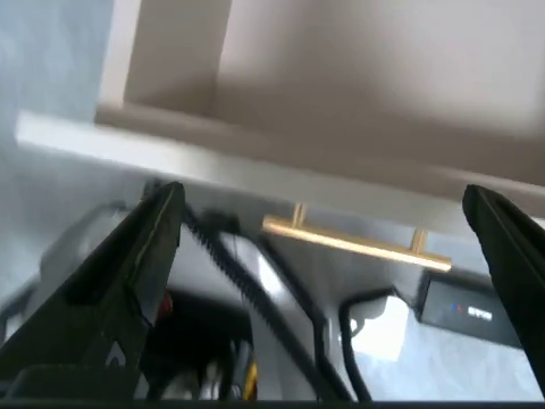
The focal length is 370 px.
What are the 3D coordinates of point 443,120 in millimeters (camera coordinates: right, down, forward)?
(161, -79, 339)

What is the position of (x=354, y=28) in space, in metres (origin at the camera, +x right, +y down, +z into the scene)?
(0.081, -0.172, 0.358)

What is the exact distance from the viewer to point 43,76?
89.8 centimetres

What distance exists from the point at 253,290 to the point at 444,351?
1.484ft

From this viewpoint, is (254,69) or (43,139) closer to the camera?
(43,139)

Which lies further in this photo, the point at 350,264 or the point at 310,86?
the point at 350,264

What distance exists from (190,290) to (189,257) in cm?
5.3

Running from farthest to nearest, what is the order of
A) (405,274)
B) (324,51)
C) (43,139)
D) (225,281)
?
(405,274), (225,281), (324,51), (43,139)

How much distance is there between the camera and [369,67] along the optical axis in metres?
0.353

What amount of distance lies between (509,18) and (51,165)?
3.063ft

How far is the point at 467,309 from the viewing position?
0.672m

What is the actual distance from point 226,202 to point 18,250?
0.563 meters

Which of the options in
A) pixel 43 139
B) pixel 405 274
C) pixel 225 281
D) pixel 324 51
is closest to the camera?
pixel 43 139

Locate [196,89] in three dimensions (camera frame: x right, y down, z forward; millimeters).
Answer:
(-69, -107, 349)

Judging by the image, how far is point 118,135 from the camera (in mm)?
221

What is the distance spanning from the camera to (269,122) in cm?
37.2

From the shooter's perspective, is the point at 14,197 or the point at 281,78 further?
the point at 14,197

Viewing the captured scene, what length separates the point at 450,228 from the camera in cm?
17.9

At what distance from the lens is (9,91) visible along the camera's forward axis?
3.008ft

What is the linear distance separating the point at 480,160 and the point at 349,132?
12.5 cm

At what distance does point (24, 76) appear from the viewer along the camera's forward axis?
2.978 ft

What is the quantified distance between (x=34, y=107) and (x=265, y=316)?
30.57 inches

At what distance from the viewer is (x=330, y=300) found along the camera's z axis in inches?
29.63
